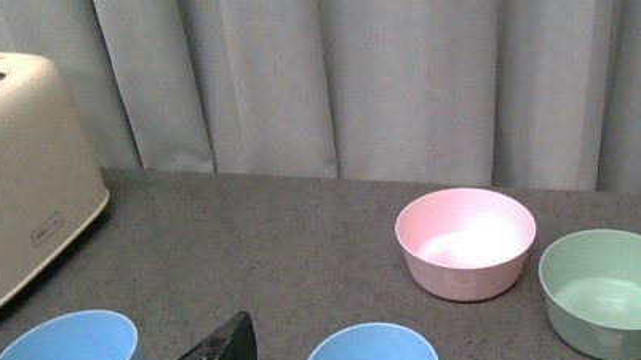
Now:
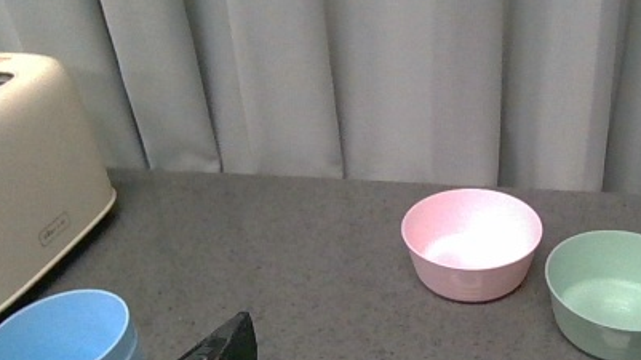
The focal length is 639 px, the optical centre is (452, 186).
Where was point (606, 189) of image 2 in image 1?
[600, 188]
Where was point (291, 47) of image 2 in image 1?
[285, 46]
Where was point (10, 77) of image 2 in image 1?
[2, 77]
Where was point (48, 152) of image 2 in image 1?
[41, 152]
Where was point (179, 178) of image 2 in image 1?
[173, 178]
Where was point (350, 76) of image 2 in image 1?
[344, 75]
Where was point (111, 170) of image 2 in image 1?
[104, 170]
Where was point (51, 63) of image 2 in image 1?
[44, 62]
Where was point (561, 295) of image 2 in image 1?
[555, 294]
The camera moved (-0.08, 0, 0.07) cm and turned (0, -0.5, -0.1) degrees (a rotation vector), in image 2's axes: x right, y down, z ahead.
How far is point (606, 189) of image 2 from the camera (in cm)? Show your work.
In image 1: (600, 188)
Lens distortion: small
With the camera's turn undone = (600, 188) rotated by (0, 0.5, 0.1) degrees = (606, 188)
Parallax in y = 188 - 189 = -1 px, too small to triangulate
Depth: about 72.1 cm
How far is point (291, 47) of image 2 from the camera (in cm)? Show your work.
In image 1: (285, 46)
Lens distortion: small
With the camera's turn undone = (285, 46) rotated by (0, 0.5, 0.1) degrees = (291, 46)
Parallax in y = 46 - 47 = -1 px, too small to triangulate
Depth: about 62.0 cm
